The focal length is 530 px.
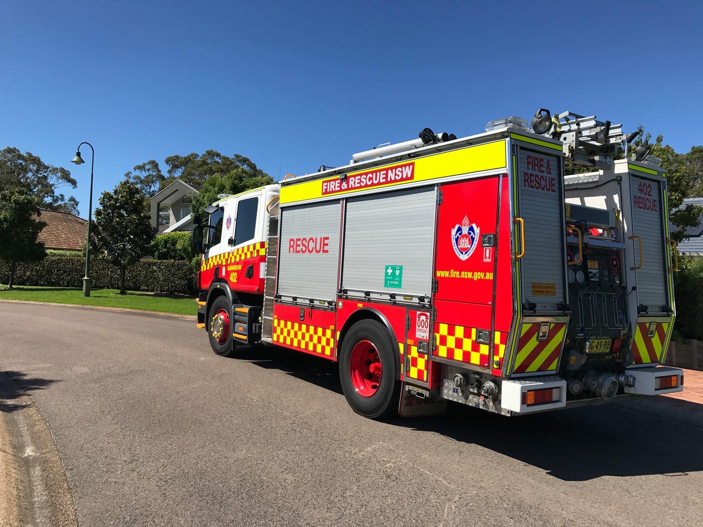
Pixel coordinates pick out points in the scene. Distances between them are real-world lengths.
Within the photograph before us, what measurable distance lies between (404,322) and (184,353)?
5.70 m

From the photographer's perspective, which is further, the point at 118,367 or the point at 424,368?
the point at 118,367

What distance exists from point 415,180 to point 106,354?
22.5 feet

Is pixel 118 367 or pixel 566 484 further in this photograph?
pixel 118 367

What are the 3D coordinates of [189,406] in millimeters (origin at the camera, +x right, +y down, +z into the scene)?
(-1931, 1714, 6383)

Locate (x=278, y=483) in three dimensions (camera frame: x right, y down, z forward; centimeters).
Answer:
(-59, 176, 427)

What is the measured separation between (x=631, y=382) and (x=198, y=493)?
13.8ft

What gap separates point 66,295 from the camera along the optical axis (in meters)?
23.5

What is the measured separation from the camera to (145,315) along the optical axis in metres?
17.1

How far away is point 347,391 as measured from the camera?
645 cm

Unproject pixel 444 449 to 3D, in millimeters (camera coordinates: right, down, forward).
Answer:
(903, 1814, 5191)

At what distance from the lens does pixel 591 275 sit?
5.42 meters

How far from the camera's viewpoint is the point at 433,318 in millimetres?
5273

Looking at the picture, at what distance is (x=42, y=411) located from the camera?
6230mm

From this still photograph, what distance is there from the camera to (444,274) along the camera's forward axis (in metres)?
5.23

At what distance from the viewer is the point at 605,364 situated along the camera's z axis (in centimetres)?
544

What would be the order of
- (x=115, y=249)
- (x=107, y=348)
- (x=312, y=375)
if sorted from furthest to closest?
(x=115, y=249) > (x=107, y=348) > (x=312, y=375)

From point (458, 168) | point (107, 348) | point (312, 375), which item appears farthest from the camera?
point (107, 348)

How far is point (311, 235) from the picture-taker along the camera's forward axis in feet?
24.0

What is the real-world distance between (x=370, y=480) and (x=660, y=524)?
212 cm

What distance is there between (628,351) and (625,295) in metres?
0.58

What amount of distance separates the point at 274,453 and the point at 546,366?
8.55 feet

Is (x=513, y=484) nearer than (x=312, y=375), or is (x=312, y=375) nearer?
(x=513, y=484)
